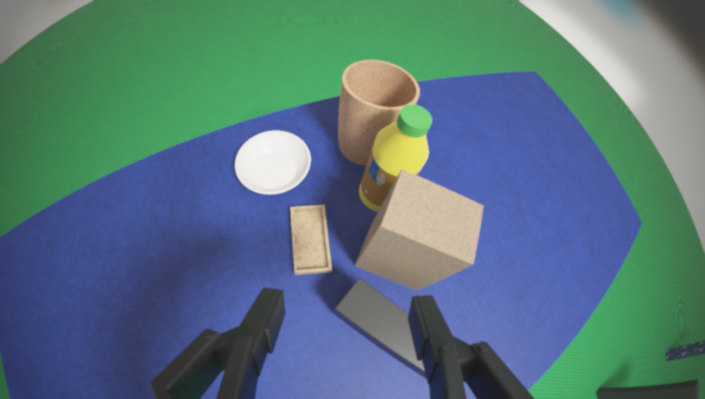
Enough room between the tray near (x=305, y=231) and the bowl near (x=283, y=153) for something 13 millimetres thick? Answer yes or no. yes
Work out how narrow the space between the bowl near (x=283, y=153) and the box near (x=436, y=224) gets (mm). 96
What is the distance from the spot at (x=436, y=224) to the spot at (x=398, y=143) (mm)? 85
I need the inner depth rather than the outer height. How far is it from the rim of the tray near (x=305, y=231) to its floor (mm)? 8
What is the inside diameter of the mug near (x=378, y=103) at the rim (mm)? 82
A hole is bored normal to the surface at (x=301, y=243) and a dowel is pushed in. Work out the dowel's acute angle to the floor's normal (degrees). 0
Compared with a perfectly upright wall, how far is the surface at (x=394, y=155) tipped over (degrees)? 28
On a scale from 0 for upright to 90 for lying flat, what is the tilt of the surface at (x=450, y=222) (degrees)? 90
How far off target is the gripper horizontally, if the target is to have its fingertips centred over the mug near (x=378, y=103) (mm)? 243
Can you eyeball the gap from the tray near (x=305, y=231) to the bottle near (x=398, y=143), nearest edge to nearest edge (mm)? 49
